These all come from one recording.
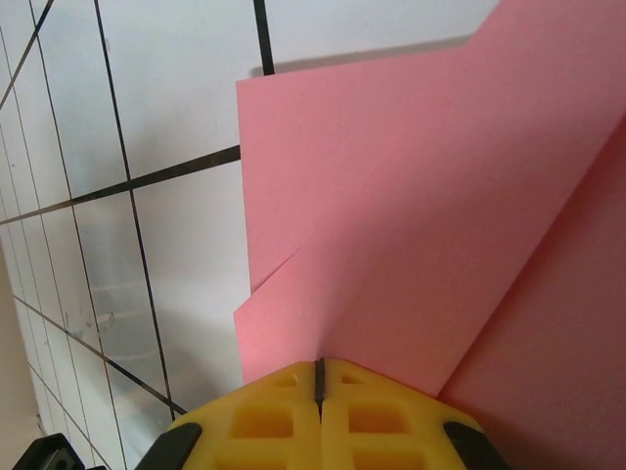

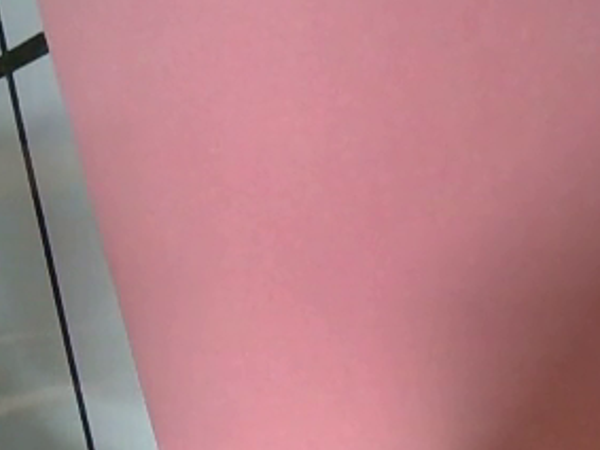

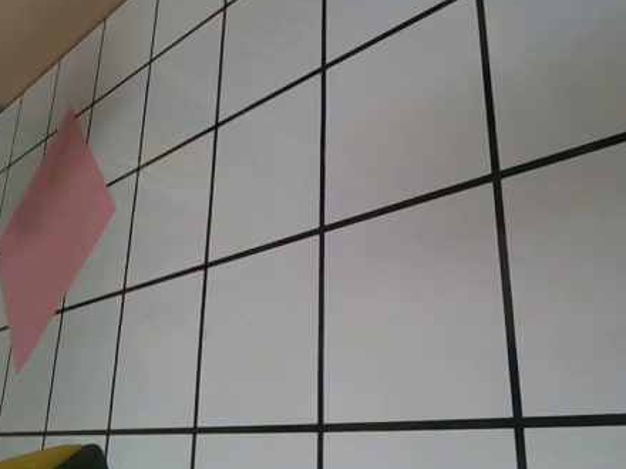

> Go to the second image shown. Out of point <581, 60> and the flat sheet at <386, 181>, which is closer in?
Point <581, 60>.
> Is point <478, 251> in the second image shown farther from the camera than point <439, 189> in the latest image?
No.
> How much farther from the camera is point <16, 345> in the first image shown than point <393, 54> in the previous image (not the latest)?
47.8 cm.
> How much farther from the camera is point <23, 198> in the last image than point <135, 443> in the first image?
40.0 cm.
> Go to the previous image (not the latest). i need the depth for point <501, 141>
7.5 cm.
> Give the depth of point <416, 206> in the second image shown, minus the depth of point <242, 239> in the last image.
-25.7 cm.
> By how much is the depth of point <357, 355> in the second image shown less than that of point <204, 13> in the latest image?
35.0 cm.
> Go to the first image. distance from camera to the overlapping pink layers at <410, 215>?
7.0 cm.
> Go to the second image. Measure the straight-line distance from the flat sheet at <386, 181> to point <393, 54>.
1.3 cm.
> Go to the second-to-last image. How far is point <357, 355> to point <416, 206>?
2.2 cm.
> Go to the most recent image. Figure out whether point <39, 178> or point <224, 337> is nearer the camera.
Point <224, 337>.
